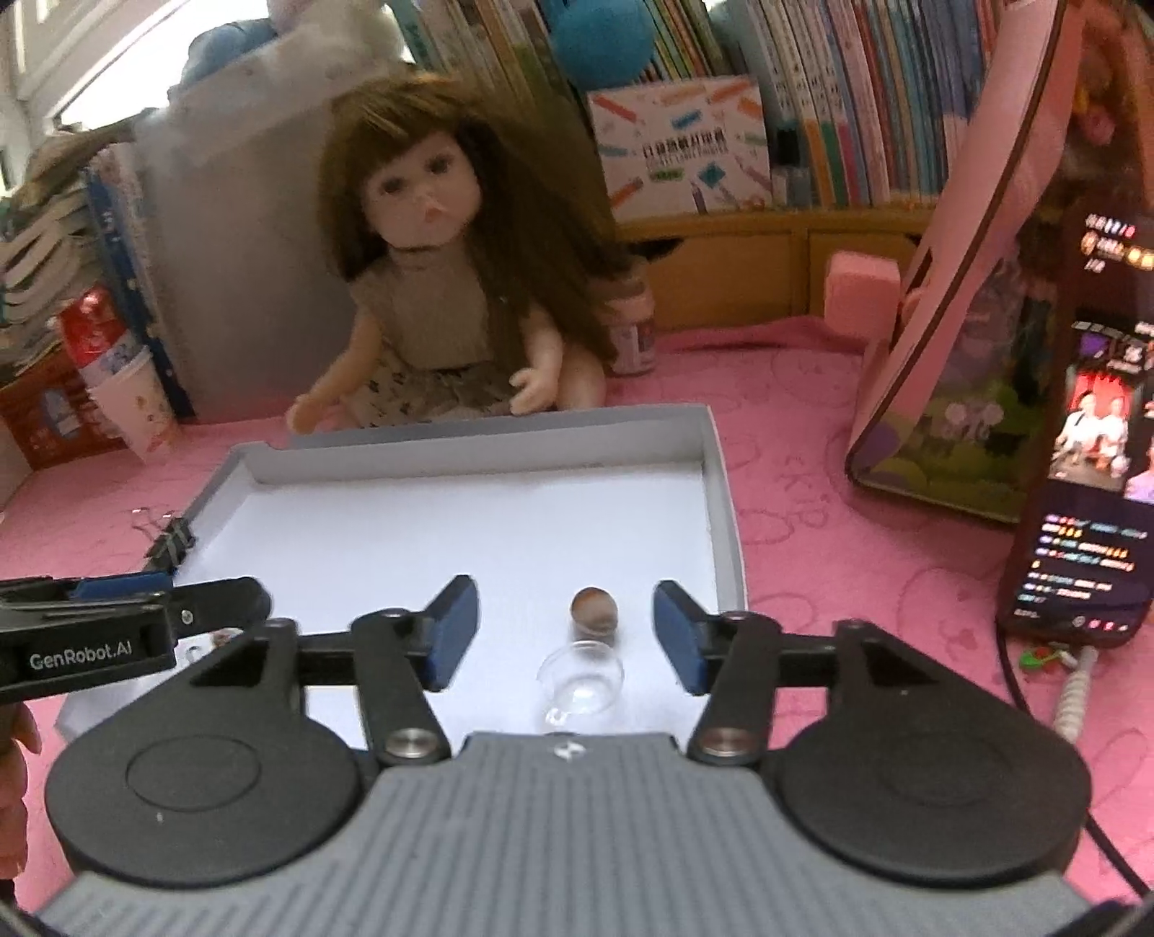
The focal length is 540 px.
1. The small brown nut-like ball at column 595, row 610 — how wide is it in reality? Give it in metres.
0.02 m
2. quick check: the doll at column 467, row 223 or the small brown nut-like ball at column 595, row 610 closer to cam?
The small brown nut-like ball
